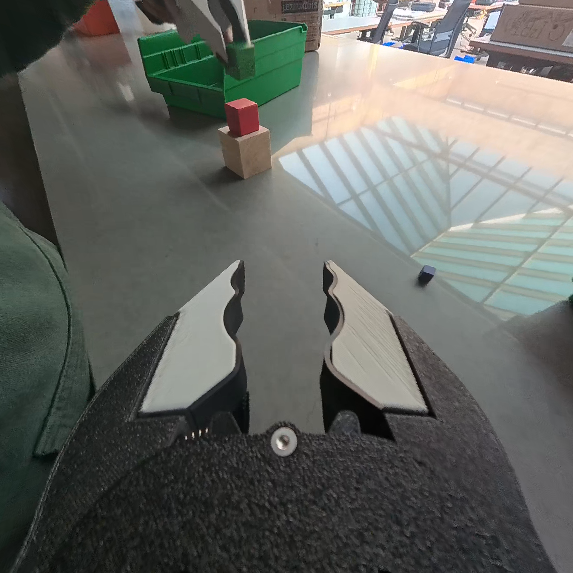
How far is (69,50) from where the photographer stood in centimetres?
86.5

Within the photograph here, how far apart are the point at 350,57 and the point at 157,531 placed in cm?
106.7

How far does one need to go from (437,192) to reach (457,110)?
0.323 metres

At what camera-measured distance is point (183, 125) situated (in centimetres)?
45.8

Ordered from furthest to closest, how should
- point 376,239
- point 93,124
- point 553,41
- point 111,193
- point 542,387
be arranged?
point 553,41 → point 93,124 → point 111,193 → point 376,239 → point 542,387

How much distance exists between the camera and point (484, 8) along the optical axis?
3.707 meters

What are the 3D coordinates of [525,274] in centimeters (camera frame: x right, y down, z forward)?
(23.2, -1.2, 23.3)

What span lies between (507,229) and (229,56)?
1.179 feet

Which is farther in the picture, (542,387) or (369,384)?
(542,387)

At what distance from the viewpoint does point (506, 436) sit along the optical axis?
0.154 m

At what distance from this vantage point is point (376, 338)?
0.082m

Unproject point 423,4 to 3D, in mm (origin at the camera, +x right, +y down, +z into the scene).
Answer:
(1960, -4015, 3428)

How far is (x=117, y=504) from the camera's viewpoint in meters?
0.043

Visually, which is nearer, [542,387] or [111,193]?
[542,387]

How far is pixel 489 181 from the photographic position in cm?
33.1

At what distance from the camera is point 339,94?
551 millimetres

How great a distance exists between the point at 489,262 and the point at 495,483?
26.0 centimetres
